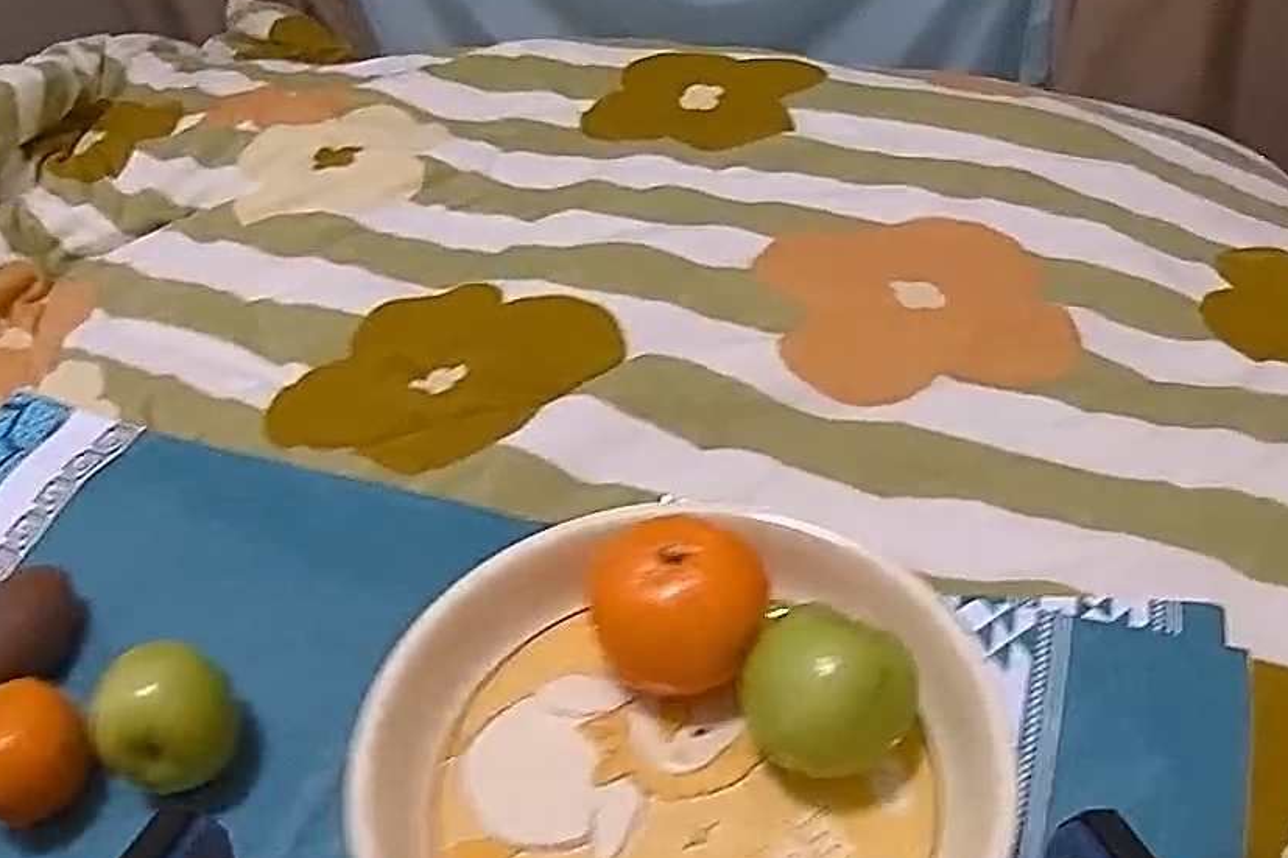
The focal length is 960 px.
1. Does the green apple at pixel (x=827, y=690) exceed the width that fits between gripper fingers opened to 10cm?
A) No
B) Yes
A
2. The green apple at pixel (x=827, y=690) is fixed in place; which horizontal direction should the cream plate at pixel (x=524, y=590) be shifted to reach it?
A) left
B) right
B
